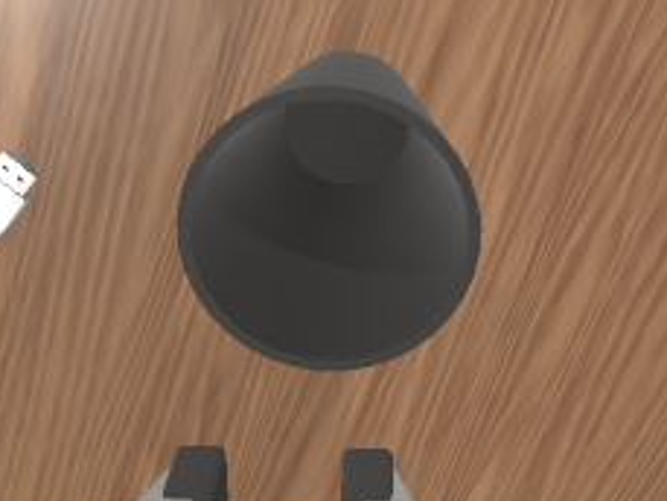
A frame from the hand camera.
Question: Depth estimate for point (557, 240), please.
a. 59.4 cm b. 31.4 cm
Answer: b

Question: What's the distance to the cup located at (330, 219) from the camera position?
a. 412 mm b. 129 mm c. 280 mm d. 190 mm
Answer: c

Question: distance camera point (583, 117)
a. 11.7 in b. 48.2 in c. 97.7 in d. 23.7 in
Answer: a

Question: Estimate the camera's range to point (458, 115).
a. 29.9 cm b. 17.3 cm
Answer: a

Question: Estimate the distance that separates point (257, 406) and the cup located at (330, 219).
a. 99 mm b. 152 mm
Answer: a

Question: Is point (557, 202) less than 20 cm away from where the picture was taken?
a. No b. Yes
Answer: a

